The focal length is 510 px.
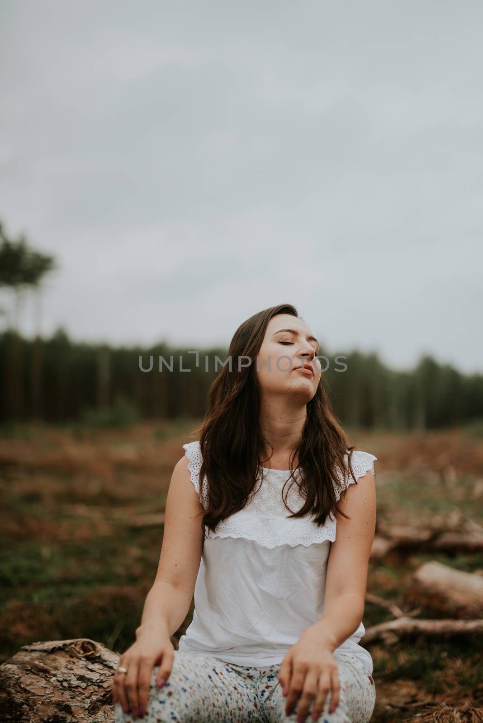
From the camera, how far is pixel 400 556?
6.37 metres

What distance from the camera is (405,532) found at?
6.40m

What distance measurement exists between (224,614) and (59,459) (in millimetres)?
12007

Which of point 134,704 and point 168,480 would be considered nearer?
point 134,704

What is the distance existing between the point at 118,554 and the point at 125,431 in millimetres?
18366

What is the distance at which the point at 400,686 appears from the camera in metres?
3.20

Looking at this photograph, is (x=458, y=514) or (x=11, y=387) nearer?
(x=458, y=514)

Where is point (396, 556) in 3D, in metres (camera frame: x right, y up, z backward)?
(1.92, -2.42, -6.34)

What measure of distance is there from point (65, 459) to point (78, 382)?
31518 millimetres

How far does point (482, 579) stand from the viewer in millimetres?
4211

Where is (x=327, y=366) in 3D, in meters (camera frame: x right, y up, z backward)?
(0.49, -0.03, -2.93)

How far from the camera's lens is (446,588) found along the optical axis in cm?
420

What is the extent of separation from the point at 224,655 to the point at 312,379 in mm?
1180

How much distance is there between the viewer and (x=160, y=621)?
184 cm

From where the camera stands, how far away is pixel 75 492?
10117mm

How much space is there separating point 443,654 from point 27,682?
2660mm

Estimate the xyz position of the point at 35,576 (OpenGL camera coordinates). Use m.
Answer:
(-2.19, -2.28, -5.43)

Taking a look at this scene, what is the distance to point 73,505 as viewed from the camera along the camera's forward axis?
30.5 ft

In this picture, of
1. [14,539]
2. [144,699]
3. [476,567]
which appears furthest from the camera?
[14,539]

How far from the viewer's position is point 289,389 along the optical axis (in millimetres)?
2242

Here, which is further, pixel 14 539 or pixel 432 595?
pixel 14 539

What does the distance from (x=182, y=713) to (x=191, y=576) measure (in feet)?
1.70

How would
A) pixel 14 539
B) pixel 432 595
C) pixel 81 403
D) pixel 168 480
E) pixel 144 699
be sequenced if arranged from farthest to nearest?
pixel 81 403 > pixel 168 480 > pixel 14 539 > pixel 432 595 > pixel 144 699
